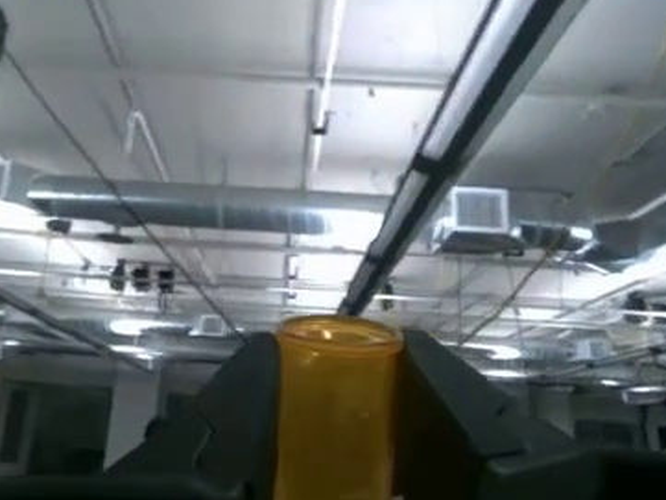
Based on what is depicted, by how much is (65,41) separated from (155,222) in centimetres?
128.7

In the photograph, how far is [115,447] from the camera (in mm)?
5074

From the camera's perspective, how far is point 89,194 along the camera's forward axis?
361.0cm

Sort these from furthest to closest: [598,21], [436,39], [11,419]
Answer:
[11,419] → [436,39] → [598,21]

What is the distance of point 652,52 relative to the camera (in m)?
2.83

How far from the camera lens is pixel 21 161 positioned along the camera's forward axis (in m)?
3.87

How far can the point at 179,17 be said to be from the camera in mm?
2771

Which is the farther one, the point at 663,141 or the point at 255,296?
the point at 255,296

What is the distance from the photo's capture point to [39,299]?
516.4 centimetres

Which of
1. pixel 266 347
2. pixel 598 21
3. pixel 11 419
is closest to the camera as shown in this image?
pixel 266 347

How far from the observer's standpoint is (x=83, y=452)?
5.01 metres

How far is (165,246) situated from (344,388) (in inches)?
194.79

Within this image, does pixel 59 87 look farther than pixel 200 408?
Yes

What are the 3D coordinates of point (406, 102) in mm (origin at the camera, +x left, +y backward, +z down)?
(-391, -3352, -808)

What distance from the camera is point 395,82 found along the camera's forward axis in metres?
3.18

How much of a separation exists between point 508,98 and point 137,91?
228.3 centimetres

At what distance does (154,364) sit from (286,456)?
5.62 m

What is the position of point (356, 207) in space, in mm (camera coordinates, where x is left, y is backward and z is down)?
(-137, -3839, -267)

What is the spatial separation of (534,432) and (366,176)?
4080 millimetres

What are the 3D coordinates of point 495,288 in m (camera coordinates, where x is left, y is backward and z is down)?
(-1.363, -5.320, 0.334)

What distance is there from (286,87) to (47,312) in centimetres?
331.0

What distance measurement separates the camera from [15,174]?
360.8 centimetres

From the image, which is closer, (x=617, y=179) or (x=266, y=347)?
(x=266, y=347)
